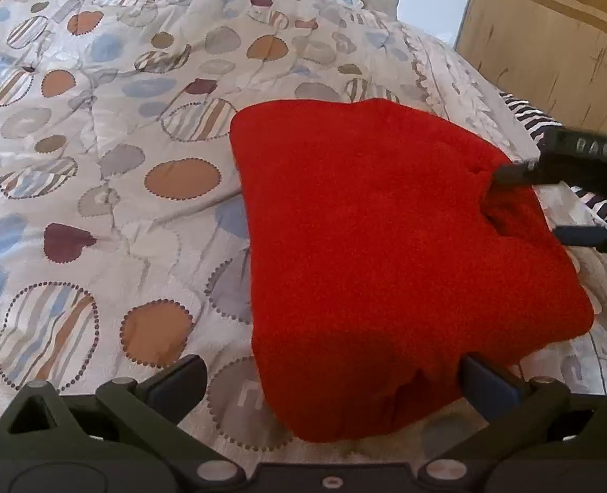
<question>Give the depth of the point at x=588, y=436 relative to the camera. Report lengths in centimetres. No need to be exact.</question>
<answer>6</answer>
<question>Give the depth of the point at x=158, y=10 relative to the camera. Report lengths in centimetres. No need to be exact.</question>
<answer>50</answer>
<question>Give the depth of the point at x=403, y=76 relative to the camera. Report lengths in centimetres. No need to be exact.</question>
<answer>57</answer>
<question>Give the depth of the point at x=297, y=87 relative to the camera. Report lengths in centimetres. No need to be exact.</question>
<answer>47</answer>
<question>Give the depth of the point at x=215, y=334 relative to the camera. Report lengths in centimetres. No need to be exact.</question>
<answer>23</answer>
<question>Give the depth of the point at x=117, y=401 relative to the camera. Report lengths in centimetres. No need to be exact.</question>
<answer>8</answer>
